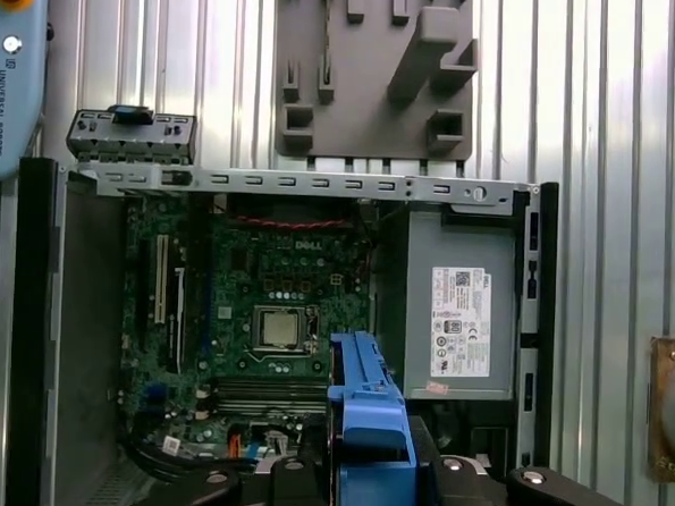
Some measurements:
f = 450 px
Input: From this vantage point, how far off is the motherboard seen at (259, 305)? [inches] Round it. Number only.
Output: 17
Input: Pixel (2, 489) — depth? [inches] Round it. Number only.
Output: 18
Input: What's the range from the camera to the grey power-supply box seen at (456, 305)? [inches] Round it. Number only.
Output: 12
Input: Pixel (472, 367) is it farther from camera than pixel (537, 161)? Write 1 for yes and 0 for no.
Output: 0
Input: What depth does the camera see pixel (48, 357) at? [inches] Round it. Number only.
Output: 11
